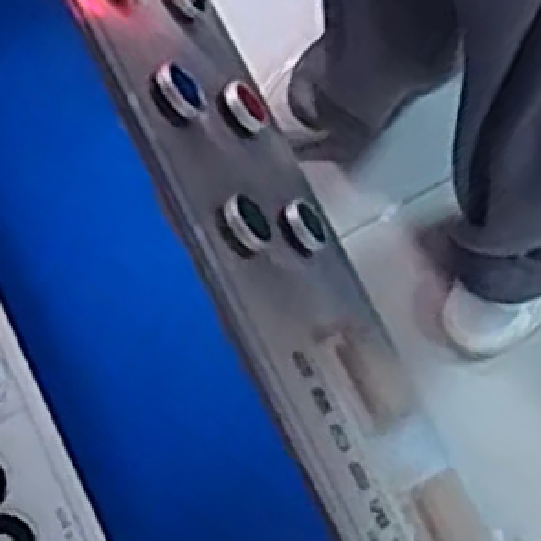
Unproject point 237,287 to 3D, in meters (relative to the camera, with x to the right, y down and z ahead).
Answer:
(-0.015, 0.008, 0.547)

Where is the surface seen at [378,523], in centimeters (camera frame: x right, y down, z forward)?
(4.9, 11.4, 53.3)

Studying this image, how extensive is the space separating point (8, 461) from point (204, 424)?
9.5cm

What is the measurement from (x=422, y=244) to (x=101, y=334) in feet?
3.082

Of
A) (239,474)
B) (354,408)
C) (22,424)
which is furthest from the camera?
(354,408)

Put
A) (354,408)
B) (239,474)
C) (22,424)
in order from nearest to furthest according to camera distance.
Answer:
(22,424)
(239,474)
(354,408)

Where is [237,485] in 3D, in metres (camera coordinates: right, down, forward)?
(-0.014, 0.090, 0.496)

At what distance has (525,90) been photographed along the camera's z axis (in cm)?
65.1

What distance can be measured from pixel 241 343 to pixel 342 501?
0.083m

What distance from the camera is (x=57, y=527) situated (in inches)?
17.09

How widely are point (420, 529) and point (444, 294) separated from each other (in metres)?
0.869

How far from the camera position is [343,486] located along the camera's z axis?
0.528 meters

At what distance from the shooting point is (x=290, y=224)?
0.614m

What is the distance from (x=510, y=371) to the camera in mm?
1364

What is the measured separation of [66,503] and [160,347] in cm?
9.7

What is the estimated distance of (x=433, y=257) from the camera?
4.564ft

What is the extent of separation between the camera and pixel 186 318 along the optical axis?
52.5 cm

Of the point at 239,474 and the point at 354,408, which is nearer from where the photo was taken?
the point at 239,474

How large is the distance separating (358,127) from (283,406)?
3.036 feet

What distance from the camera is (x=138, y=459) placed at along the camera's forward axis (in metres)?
0.479

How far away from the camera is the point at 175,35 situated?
0.642 metres

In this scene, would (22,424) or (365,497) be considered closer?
(22,424)
